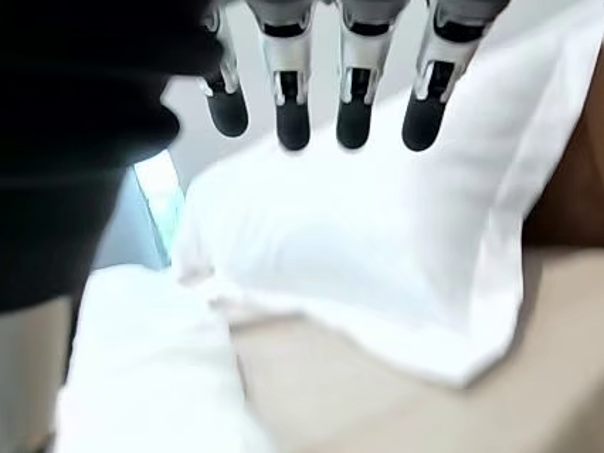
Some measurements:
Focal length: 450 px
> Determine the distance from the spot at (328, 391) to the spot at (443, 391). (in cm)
9.2 centimetres
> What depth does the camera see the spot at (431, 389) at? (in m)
0.340 metres
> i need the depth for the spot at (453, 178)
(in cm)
45.2 centimetres
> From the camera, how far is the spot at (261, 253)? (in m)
0.636 metres
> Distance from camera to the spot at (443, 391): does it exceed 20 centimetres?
yes
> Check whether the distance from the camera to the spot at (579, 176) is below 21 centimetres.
no
